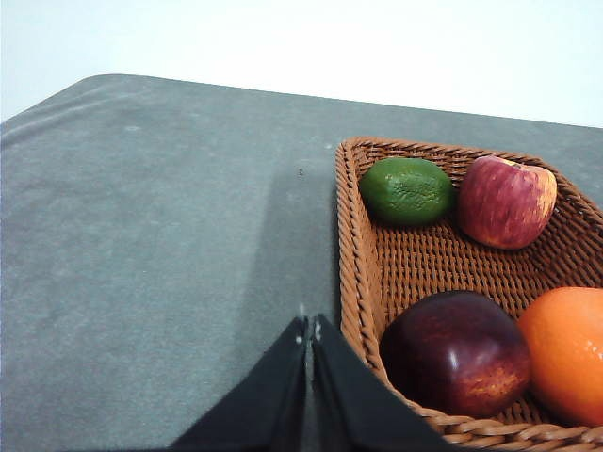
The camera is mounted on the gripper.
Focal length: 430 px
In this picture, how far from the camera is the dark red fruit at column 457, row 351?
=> 19.0 centimetres.
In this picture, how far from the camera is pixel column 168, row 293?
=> 29.3 centimetres.
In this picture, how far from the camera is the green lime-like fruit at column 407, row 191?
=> 34.1 centimetres.
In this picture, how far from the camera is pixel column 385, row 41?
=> 67.8 centimetres.
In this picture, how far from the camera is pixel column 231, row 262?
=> 32.8 centimetres.
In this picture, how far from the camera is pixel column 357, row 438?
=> 7.0 centimetres.
